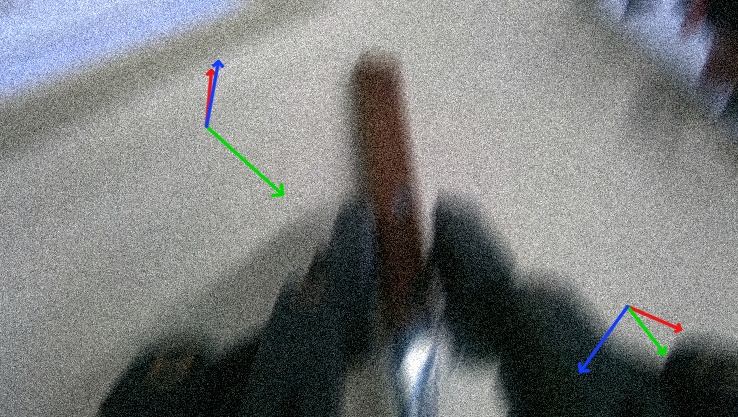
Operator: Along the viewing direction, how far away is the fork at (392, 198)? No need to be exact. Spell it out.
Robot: Four inches.
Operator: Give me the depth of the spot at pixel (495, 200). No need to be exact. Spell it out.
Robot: Six inches.
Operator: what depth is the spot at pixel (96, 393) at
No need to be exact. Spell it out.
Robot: Three inches.
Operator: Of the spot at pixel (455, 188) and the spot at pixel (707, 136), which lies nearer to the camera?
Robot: The spot at pixel (455, 188).
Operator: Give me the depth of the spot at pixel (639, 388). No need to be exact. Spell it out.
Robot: Two inches.
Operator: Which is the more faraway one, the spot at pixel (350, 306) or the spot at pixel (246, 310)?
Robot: The spot at pixel (246, 310).
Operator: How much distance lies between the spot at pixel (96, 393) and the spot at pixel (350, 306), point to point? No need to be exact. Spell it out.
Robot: Two inches.
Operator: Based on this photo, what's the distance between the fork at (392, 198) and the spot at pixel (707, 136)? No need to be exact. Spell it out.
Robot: Twelve inches.
